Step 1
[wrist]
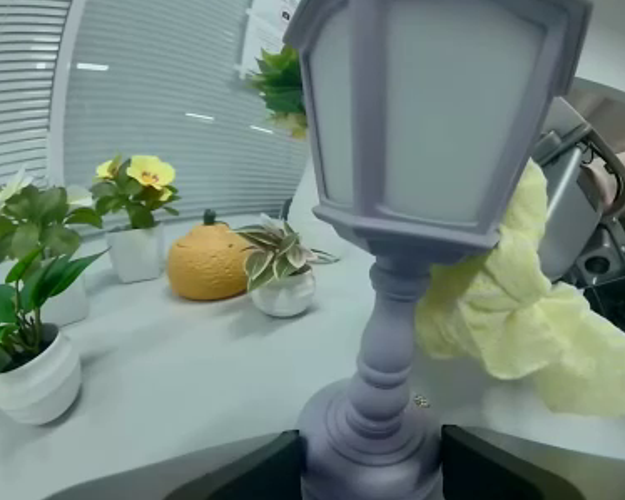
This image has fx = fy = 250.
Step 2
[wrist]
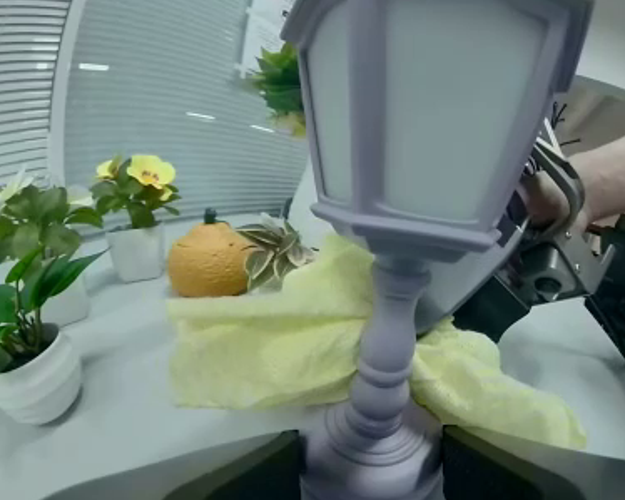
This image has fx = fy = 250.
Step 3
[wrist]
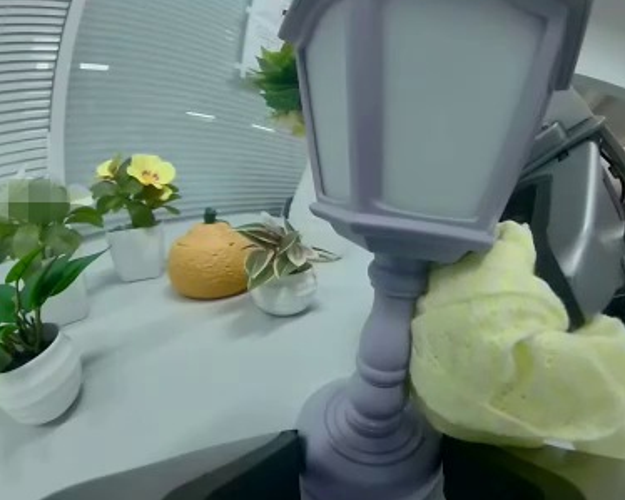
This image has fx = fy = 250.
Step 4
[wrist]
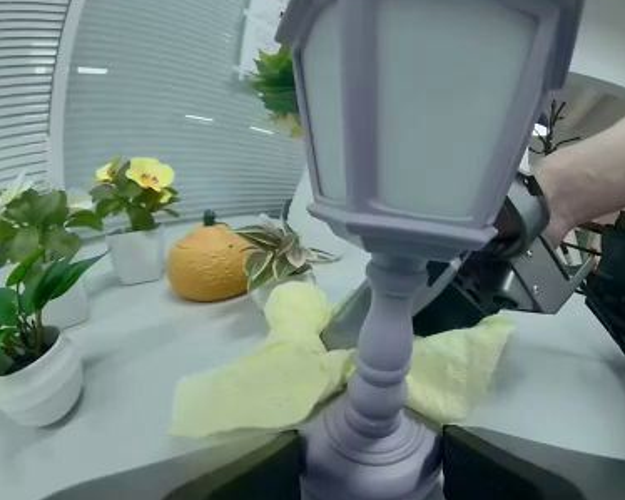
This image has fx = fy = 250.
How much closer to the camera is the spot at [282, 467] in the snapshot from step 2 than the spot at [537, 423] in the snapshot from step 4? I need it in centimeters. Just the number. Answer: 2.2
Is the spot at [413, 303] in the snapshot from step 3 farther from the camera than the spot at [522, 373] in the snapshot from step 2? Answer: No
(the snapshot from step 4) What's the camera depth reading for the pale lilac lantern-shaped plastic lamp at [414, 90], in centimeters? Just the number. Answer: 4.1
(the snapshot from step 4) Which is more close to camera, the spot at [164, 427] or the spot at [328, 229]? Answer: spot at [164, 427]
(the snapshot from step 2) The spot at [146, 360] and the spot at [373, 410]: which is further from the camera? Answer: spot at [146, 360]
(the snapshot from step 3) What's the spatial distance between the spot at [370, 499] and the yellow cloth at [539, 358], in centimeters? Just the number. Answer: 8.5
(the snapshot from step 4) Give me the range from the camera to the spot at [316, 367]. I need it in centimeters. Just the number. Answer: 10.8
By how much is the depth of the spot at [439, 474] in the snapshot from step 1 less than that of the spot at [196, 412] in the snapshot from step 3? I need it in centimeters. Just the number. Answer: 4.7
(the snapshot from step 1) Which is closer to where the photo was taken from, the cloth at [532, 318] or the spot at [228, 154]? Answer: cloth at [532, 318]
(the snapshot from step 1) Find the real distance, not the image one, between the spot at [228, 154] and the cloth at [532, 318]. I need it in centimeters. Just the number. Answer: 99.1
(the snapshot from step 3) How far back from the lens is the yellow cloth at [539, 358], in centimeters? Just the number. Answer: 3.5
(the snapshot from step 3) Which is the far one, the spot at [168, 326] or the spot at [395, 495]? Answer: spot at [168, 326]
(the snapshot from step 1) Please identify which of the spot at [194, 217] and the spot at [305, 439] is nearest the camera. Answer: spot at [305, 439]
